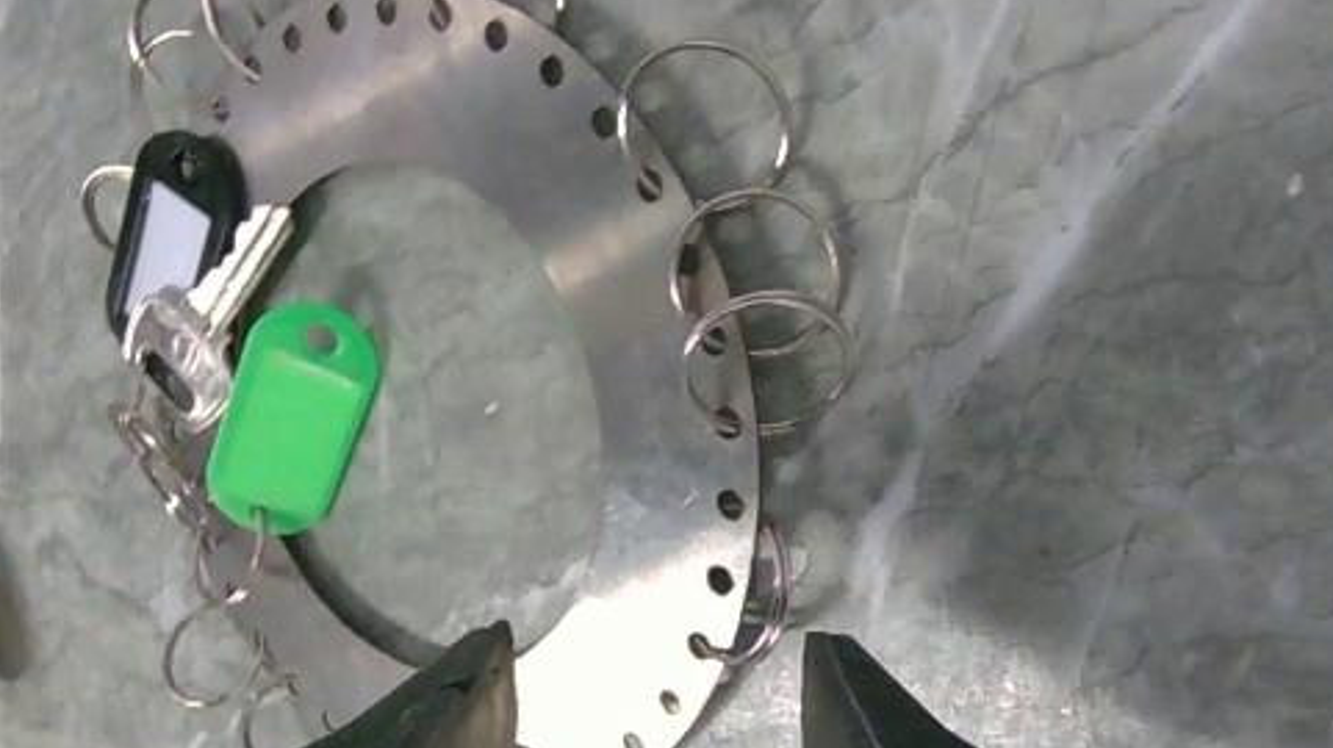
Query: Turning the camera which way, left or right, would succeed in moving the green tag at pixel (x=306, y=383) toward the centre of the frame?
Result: Left.
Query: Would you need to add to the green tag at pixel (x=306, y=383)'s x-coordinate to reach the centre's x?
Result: Yes.
